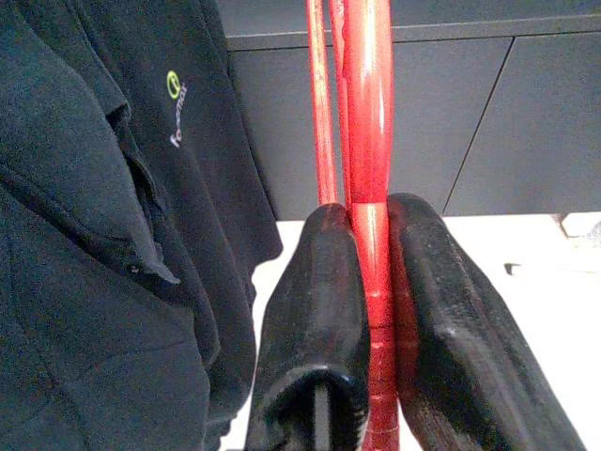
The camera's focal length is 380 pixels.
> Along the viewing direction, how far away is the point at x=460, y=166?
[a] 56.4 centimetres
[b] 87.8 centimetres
a
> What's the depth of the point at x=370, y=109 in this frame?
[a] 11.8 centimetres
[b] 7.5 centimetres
b
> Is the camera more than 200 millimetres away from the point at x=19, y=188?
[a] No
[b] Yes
a
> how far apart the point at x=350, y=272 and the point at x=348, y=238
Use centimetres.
1.0 centimetres
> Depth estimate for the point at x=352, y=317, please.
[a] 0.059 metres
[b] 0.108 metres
a
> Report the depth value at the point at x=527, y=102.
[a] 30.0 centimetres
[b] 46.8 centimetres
b
